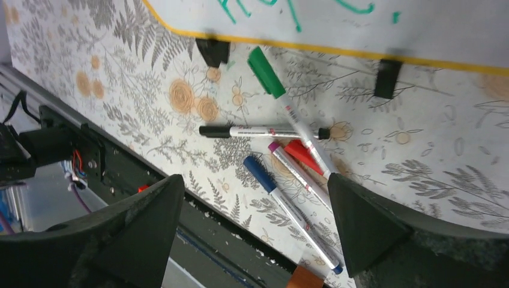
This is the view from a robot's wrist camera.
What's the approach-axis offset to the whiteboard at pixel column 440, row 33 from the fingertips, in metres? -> 0.053 metres
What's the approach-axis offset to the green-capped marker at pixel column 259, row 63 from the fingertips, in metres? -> 0.100 metres
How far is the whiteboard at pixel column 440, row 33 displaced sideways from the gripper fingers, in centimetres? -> 9.9 centimetres to the right
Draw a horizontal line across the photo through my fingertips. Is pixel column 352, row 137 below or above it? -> above
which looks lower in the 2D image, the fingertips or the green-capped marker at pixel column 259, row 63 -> the fingertips
